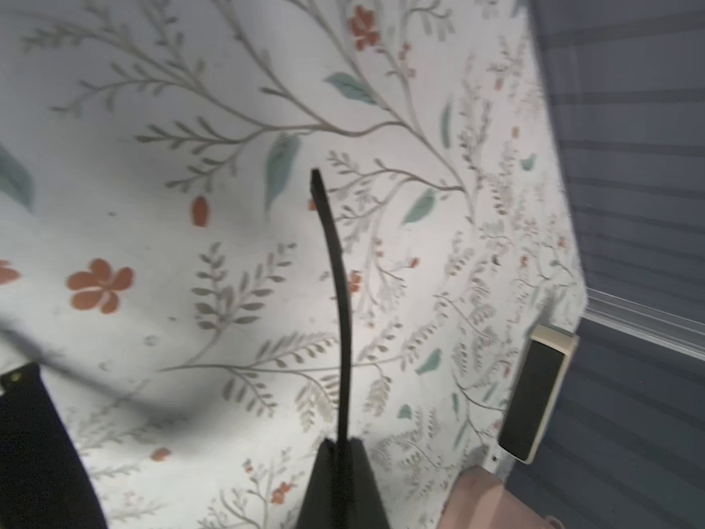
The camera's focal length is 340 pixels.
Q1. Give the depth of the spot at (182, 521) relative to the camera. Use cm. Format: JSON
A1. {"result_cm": 14.6}

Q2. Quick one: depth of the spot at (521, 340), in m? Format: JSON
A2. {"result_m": 0.391}

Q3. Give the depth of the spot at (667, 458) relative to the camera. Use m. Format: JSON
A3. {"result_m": 0.493}

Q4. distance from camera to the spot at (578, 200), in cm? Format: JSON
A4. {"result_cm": 41.6}

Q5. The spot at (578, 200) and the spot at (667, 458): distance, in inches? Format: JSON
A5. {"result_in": 14.8}

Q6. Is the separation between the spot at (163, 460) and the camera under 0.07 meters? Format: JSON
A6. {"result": false}

